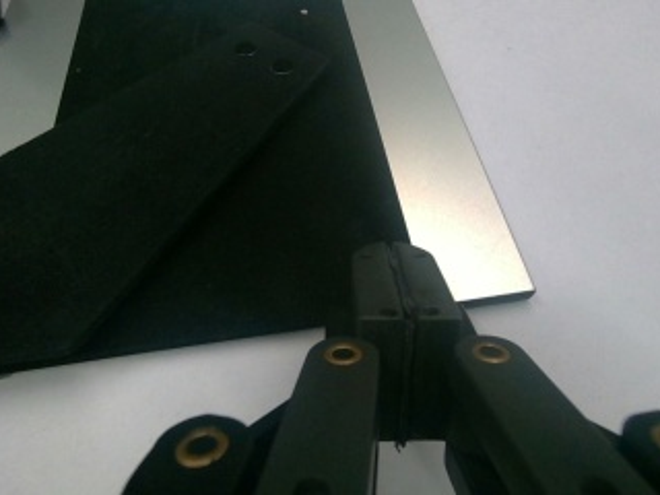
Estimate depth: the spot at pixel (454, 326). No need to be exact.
It's roughly 7 cm from the lens.
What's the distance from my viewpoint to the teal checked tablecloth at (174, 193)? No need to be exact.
There isn't a teal checked tablecloth in this view.
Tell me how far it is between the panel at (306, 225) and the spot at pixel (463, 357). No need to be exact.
Around 6 cm.
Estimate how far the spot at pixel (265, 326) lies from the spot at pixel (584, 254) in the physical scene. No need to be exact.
My estimate is 9 cm.
